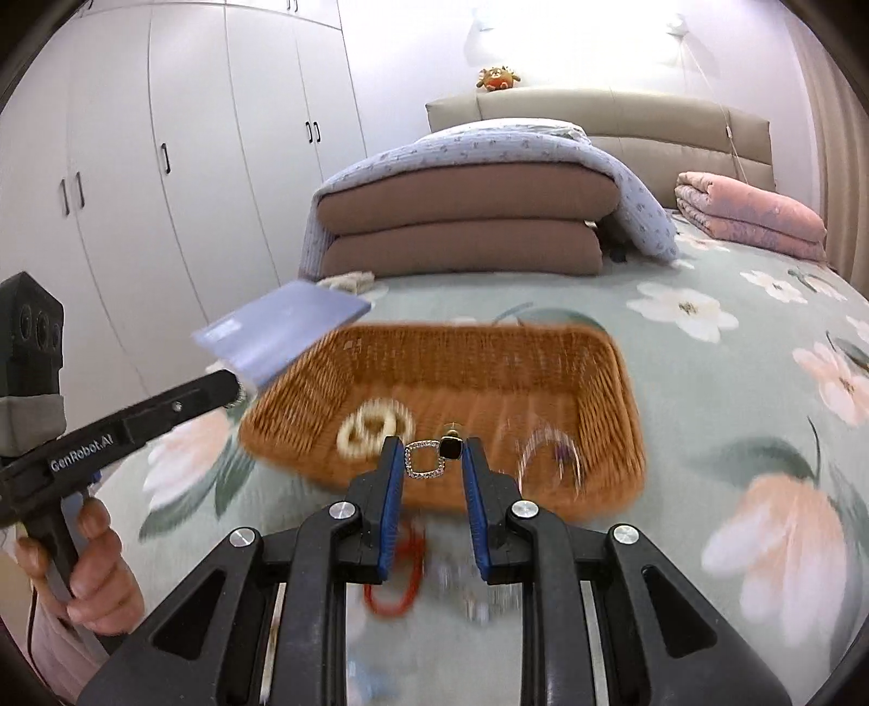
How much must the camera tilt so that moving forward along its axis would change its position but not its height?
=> 31 deg
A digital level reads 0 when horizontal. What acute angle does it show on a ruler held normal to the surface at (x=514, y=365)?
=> 23 deg
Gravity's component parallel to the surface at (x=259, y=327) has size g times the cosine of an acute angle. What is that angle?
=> 72 deg
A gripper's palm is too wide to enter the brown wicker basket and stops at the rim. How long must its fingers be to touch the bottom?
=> 52 mm
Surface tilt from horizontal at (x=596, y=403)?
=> 69 deg
